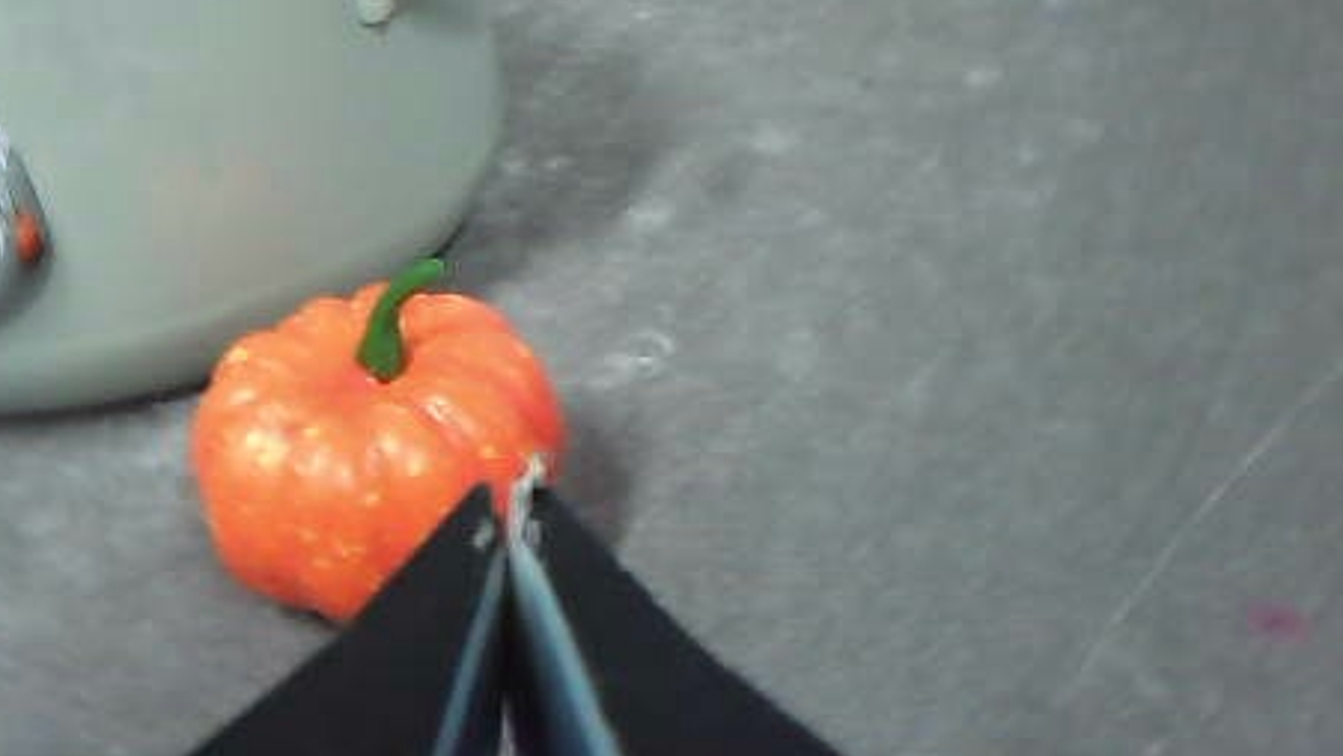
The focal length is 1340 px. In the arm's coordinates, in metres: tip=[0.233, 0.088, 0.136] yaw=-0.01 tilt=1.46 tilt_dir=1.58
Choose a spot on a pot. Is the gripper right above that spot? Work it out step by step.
Pot: at (72, 117)
Going straight down, the gripper lands: below the picture
Error right in the picture ≈ -0.106 m
Error up in the picture ≈ 0.189 m
Picture right, in the arm's axes = (cos(yaw), sin(yaw)) = (cos(-0.01), sin(-0.01)) = (1.000, -0.010)
Picture up, in the arm's axes = (-sin(yaw), cos(yaw)) = (0.010, 1.000)
Move = error right × picture right + error up × picture up = -0.106 × (1.000, -0.010) + 0.189 × (0.010, 1.000) = (-0.104, 0.190) m
New position = tip + move = (0.233, 0.088) + (-0.104, 0.190) = (0.129, 0.278) m
Distance to move = √((-0.104)² + 0.190²) = 0.217 m
Lined up (within 0.02 m)? 0.217 ≥ 0.02, so no
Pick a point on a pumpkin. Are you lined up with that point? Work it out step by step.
Pumpkin: at (352, 456)
Going straight down, the gripper lands: below the picture
Error right in the picture ≈ -0.040 m
Error up in the picture ≈ 0.118 m
Picture right, in the arm's axes = (cos(yaw), sin(yaw)) = (cos(-0.01), sin(-0.01)) = (1.000, -0.010)
Picture up, in the arm's axes = (-sin(yaw), cos(yaw)) = (0.010, 1.000)
Move = error right × picture right + error up × picture up = -0.040 × (1.000, -0.010) + 0.118 × (0.010, 1.000) = (-0.039, 0.118) m
New position = tip + move = (0.233, 0.088) + (-0.039, 0.118) = (0.194, 0.206) m
Distance to move = √((-0.039)² + 0.118²) = 0.124 m
Lined up (within 0.02 m)? 0.124 ≥ 0.02, so no
